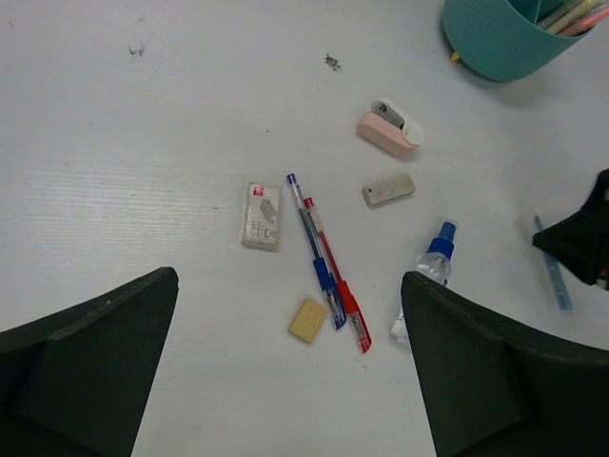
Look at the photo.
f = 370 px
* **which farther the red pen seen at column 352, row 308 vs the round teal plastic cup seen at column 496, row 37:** round teal plastic cup
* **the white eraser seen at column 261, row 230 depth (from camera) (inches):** 12.7
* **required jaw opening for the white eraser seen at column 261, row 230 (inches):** 1.1
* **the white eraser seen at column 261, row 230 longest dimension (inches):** 2.2
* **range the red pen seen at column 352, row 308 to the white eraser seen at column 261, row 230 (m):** 0.107
